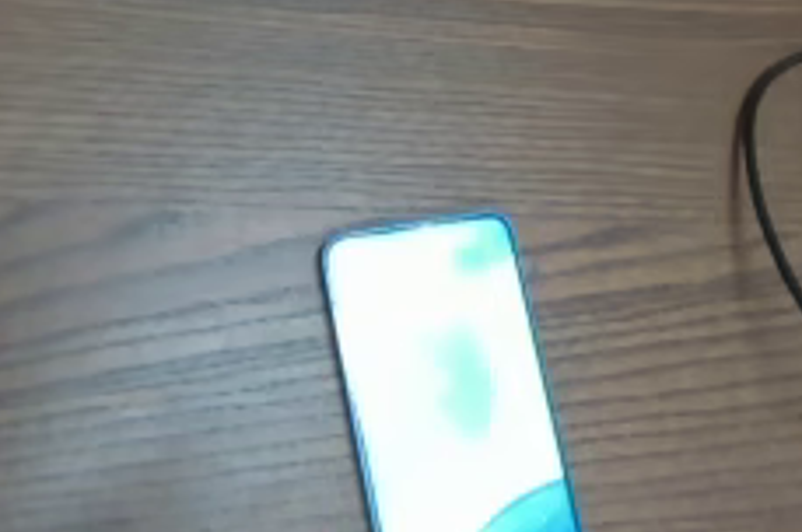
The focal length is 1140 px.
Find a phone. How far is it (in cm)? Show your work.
Location: (474, 519)
Endpoints: (363, 463), (555, 425)
Apparent span = sqrt((555 - 363)**2 + (463 - 425)**2) = 196 px
Actual span ~ 7.3 cm
Depth = focal length * actual span / apparent span = 1140 * 7.3 / 196 = 42.5 cm
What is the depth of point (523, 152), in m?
0.452
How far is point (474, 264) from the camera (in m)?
0.424
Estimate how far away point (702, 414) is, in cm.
44.1
